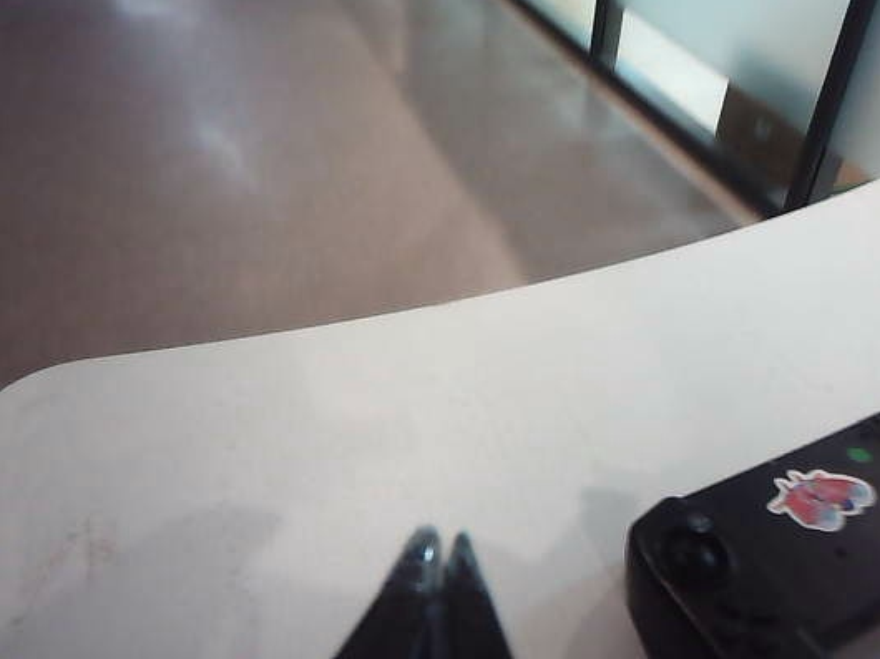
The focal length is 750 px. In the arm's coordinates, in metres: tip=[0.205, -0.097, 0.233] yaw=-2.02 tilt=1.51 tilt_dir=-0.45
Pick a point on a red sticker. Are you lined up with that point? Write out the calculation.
Red sticker: pixel (821, 500)
Where the gripper would land if lowered straight down: below the picture
Offset right in the picture ≈ 0.151 m
Offset up in the picture ≈ 0.174 m
Picture right, in the arm's axes = (cos(yaw), sin(yaw)) = (cos(-2.02), sin(-2.02)) = (-0.434, -0.901)
Picture up, in the arm's axes = (-sin(yaw), cos(yaw)) = (0.901, -0.434)
Move = offset right × picture right + offset up × picture up = 0.151 × (-0.434, -0.901) + 0.174 × (0.901, -0.434) = (0.091, -0.212) m
New position = tip + move = (0.205, -0.097) + (0.091, -0.212) = (0.296, -0.309) m
Distance to move = √(0.091² + (-0.212)²) = 0.231 m
Lined up (within 0.02 m)? 0.231 ≥ 0.02, so no
